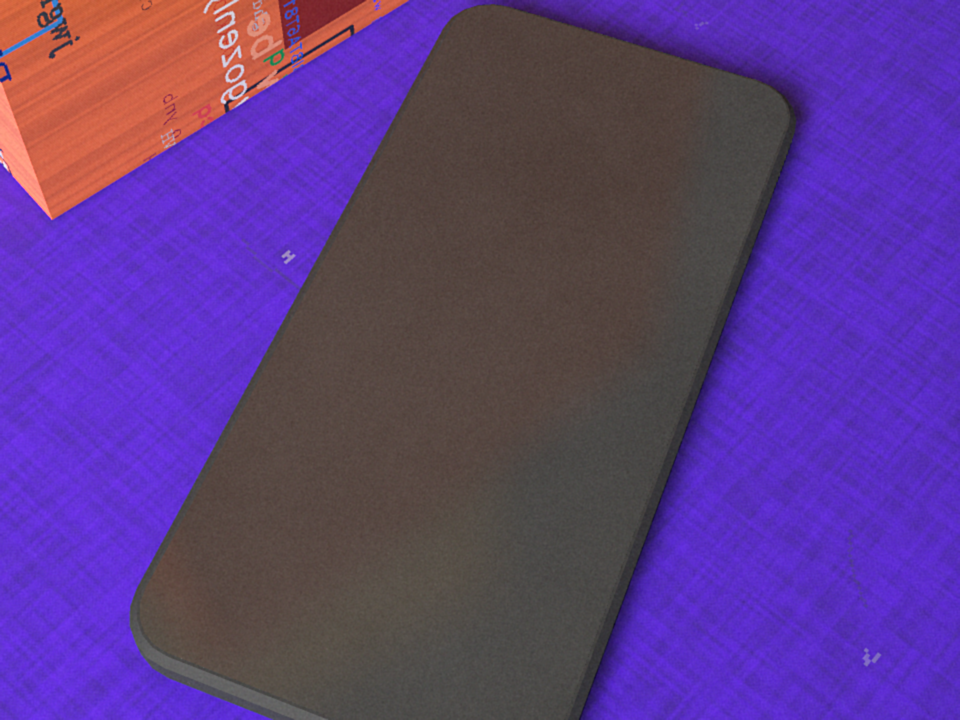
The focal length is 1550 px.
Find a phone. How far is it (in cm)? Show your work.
Location: (474, 389)
Endpoints: (286, 316), (675, 458)
Size in pixels = √((675 - 286)² + (458 - 316)²) = 414 px
Actual size ≈ 7.5 cm
Depth = focal length × actual size / size in pixels = 1550 × 7.5 / 414 = 28.1 cm
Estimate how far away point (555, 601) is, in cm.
25.6
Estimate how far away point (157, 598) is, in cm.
25.5
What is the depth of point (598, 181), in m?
0.302
